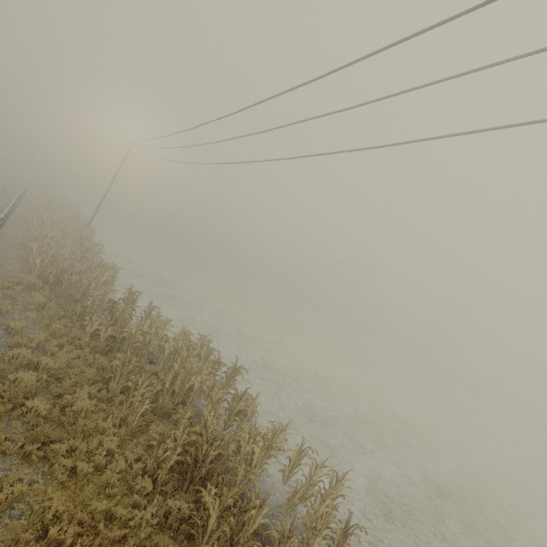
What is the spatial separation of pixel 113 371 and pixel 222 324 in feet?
47.8

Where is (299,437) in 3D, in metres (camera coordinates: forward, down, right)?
(12.98, 7.77, 1.24)

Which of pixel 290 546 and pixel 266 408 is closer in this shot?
pixel 290 546

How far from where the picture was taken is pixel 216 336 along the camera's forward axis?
20.8 metres

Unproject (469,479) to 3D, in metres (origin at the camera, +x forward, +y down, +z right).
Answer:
(16.55, 12.49, 11.87)

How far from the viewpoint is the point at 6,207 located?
27250 mm

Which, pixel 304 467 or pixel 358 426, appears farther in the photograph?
pixel 358 426

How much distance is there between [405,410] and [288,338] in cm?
1280

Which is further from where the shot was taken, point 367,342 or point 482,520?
point 367,342

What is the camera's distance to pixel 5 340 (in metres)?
9.95

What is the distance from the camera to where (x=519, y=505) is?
1627cm

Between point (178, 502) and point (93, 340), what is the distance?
26.6 ft

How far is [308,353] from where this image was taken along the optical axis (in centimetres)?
2814

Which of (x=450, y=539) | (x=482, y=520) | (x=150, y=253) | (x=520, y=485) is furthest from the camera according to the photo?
(x=150, y=253)

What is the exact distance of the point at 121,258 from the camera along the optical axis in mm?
30391

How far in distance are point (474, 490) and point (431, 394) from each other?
889 inches

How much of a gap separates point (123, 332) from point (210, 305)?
16375 mm

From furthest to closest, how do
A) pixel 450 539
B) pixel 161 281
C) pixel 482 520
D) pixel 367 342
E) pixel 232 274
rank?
pixel 232 274
pixel 367 342
pixel 161 281
pixel 482 520
pixel 450 539
